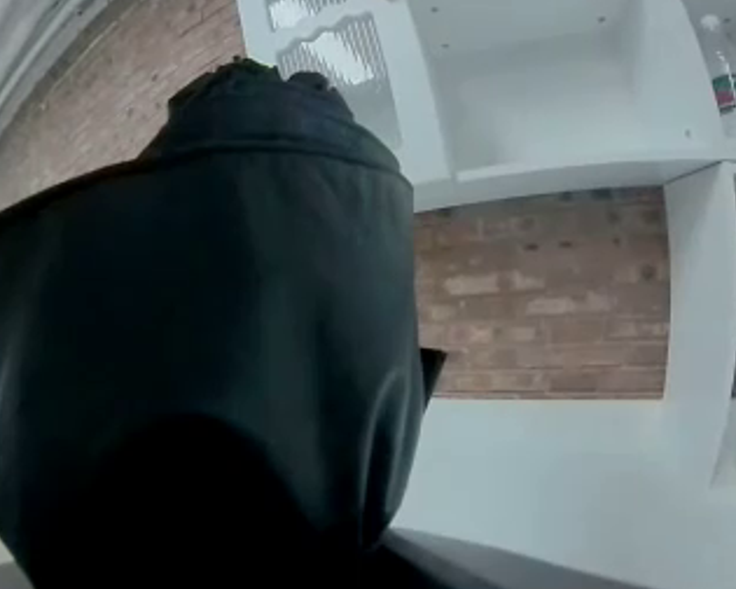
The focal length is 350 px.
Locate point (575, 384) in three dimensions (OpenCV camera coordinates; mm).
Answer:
(482, 186, 776)

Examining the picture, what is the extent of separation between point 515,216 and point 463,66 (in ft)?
1.067

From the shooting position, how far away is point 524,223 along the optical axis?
2.575 feet

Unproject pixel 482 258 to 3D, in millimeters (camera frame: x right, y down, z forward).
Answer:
(256, -83, 817)

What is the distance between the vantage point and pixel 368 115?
54.9 cm

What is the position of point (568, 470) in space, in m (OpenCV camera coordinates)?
(0.366, 0.288, 0.559)

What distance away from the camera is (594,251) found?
74.6 centimetres

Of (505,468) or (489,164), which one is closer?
(505,468)

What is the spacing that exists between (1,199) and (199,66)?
183.3 centimetres

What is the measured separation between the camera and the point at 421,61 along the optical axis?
50.7 centimetres

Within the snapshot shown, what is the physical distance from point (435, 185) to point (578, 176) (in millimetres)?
238

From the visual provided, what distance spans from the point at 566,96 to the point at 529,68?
3.52 inches

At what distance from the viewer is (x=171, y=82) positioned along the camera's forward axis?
102.8cm

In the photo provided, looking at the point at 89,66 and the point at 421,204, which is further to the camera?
the point at 89,66

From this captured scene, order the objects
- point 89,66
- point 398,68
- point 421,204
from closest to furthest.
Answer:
point 398,68, point 421,204, point 89,66

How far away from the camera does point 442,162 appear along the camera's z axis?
0.516 metres

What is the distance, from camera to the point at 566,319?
2.545ft

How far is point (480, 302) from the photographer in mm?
830

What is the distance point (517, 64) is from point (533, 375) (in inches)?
25.67

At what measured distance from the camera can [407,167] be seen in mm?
532

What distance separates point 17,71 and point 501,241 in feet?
7.097

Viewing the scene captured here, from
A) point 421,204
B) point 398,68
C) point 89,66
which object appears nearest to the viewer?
point 398,68
